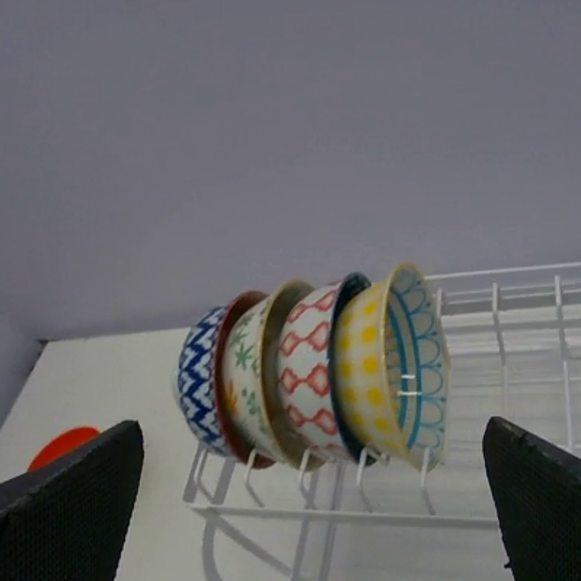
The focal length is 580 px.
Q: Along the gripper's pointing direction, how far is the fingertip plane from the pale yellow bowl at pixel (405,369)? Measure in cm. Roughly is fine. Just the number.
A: 15
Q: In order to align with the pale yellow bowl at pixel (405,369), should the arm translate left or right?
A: right
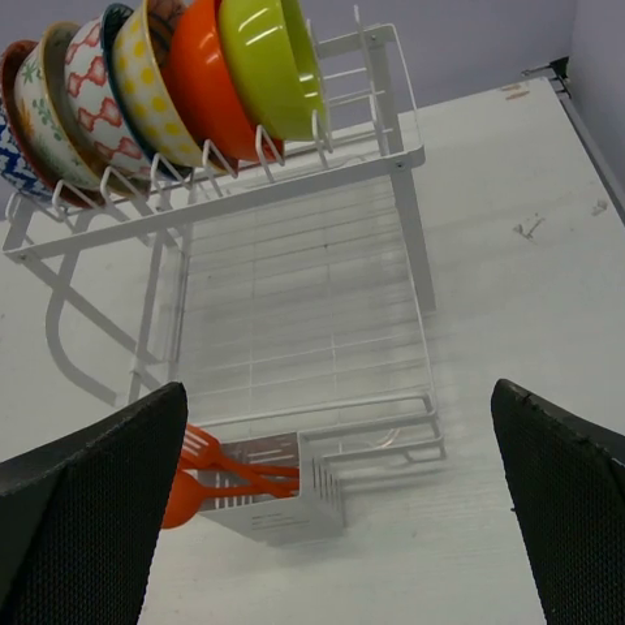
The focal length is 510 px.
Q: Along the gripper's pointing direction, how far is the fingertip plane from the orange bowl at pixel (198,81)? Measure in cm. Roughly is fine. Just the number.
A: 22
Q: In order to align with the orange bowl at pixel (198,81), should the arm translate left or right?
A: left
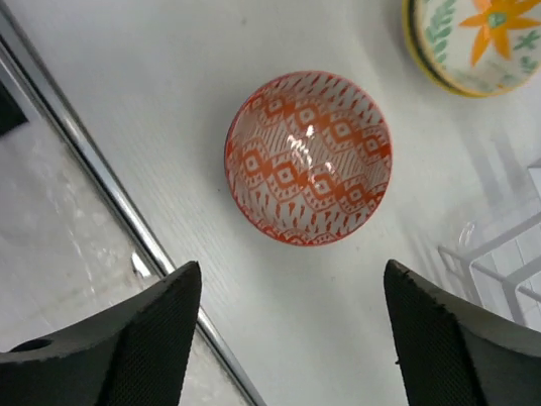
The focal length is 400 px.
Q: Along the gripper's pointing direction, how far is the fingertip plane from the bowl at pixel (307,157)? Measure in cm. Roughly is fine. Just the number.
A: 15
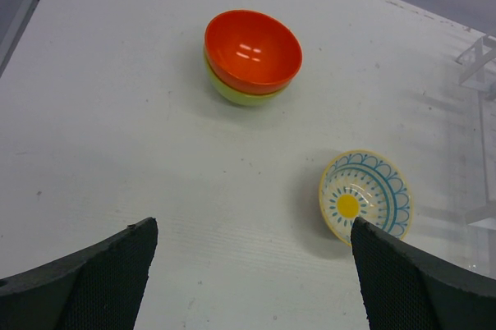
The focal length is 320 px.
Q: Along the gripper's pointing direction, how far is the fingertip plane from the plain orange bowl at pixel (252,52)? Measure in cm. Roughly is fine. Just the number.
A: 31
